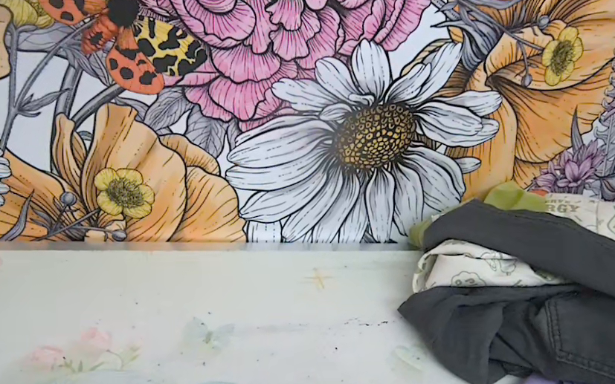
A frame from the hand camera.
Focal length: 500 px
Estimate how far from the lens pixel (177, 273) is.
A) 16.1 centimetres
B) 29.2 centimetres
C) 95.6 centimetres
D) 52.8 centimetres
D)
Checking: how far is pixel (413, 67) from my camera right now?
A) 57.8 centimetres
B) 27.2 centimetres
A)
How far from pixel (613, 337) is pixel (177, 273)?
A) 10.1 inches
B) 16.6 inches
B)
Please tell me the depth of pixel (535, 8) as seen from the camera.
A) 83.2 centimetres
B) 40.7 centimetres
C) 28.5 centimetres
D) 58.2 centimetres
D)
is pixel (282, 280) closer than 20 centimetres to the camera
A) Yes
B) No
B)
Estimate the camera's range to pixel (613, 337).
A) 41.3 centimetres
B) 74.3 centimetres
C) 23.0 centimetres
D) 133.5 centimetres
A)
